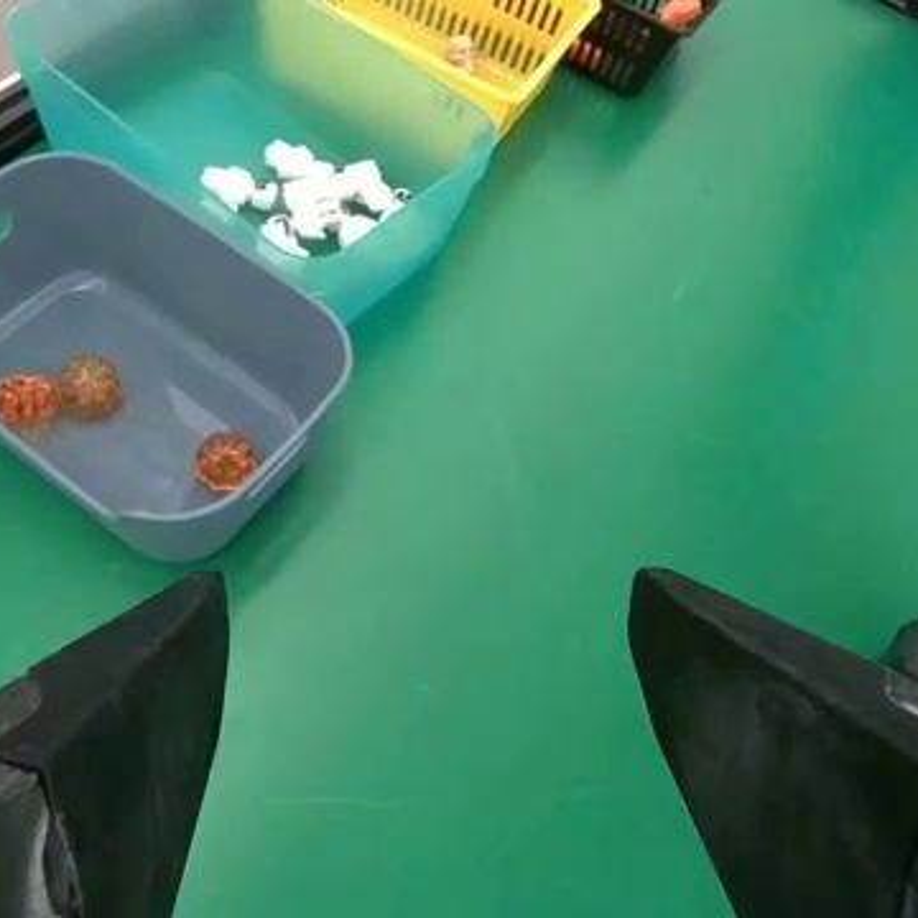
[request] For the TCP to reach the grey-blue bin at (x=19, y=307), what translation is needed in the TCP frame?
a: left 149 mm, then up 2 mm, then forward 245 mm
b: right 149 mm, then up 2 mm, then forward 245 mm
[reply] a
